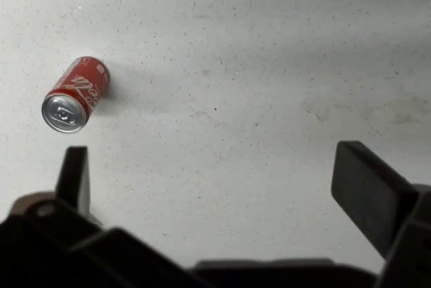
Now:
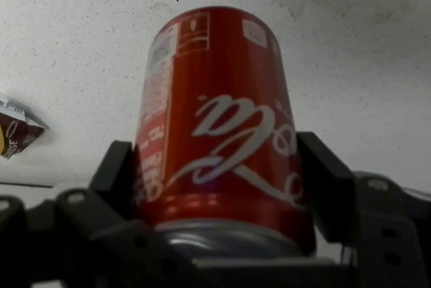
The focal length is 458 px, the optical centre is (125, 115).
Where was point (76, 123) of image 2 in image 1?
[126, 218]
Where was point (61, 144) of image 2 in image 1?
hidden
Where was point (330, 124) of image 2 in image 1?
hidden
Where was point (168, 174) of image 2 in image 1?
hidden
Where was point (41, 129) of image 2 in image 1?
hidden
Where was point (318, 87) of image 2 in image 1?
hidden
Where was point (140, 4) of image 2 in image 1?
[183, 113]
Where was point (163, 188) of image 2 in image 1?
out of view
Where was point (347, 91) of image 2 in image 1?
hidden
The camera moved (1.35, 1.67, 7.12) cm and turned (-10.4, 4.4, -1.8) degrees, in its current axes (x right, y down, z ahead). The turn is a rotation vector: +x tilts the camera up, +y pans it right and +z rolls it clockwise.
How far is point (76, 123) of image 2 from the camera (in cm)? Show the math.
In image 1: (126, 218)
Lens distortion: small
Without the rotation = (126, 218) rotated by (10.4, -4.4, 1.8) degrees = (89, 133)
Shift in x = 89 − 76 = 13 px
Pixels from centre = 89 − 125 = -36 px
Depth = (focal length × move right − pixels from centre × move ahead) ÷ shift = (458 × 1.35 − (-36) × 7.12) ÷ 13 = (618.3 − (-256.32)) ÷ 13 = 874.62 ÷ 13 = 67.3 cm
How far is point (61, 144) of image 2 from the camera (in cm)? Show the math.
In image 1: hidden, so can't triangulate
Depth ≈ 70.6 cm
